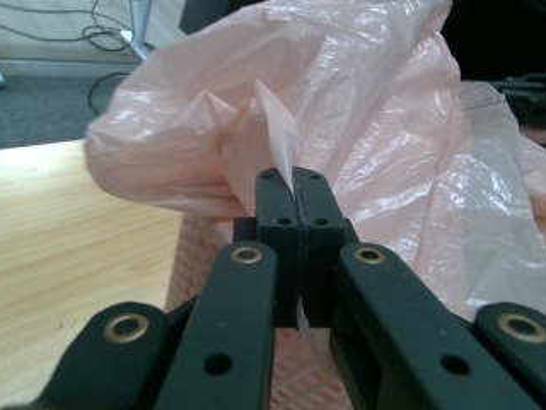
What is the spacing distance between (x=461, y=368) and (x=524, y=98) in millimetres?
358

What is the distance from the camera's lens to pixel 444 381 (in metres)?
0.048

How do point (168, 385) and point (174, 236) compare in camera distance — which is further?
point (174, 236)

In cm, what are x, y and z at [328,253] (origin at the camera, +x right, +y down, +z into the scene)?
(1.3, 1.1, 8.7)

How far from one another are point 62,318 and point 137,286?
7.5 cm

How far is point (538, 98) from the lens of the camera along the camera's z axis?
323 millimetres

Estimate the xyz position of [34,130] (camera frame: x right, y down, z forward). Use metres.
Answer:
(-0.858, -0.267, 1.300)

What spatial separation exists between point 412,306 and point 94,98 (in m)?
1.774

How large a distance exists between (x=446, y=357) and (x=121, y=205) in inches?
17.49

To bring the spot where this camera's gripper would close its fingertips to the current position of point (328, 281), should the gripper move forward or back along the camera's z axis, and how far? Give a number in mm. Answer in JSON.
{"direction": "back", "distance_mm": 21}

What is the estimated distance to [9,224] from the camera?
0.366m

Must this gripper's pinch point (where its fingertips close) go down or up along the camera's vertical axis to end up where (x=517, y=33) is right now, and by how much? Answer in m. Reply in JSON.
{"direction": "up", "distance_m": 0.486}

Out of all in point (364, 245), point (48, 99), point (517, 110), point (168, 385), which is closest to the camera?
point (168, 385)

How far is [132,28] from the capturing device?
211.3 centimetres

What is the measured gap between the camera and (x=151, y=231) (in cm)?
43.8

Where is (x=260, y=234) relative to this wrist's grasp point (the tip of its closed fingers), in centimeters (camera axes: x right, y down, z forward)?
(-0.5, 1.2, -2.1)

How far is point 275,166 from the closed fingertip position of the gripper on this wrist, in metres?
0.015

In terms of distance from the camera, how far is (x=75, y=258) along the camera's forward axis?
0.373 meters

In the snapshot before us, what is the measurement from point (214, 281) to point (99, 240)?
377 mm

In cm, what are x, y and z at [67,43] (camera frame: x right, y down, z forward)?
(-100.6, -78.9, 176.8)

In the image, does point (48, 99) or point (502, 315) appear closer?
point (502, 315)

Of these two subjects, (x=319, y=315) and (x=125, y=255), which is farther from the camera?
(x=125, y=255)

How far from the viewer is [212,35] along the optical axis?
15.7cm

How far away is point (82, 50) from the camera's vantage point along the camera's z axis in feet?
5.836

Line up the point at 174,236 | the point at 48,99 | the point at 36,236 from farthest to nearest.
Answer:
the point at 48,99 → the point at 174,236 → the point at 36,236

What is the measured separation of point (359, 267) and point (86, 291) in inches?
13.88

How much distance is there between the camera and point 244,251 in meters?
0.078
